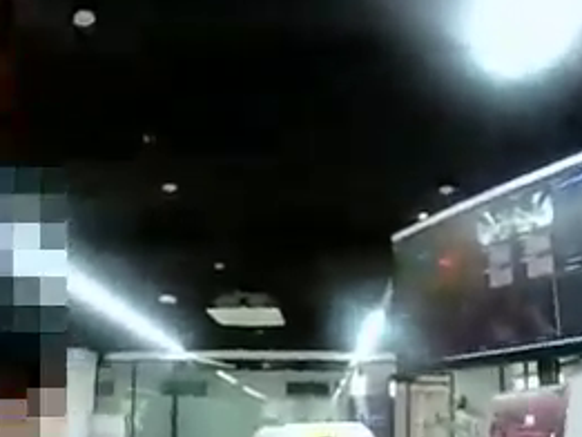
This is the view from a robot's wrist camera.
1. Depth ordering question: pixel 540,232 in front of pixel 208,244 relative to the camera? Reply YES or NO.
YES.
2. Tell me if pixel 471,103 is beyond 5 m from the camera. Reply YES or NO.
NO.
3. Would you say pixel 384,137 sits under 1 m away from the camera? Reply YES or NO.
NO.
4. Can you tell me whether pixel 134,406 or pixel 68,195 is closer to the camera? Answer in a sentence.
For pixel 134,406 versus pixel 68,195, closer to the camera is pixel 68,195.
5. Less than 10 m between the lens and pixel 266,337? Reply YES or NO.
YES.
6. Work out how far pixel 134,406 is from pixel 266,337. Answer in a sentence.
The straight-line distance between pixel 134,406 and pixel 266,337 is 1.67 m.
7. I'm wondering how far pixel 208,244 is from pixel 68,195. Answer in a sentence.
A string stretched from pixel 68,195 to pixel 208,244 would measure 1.29 m.
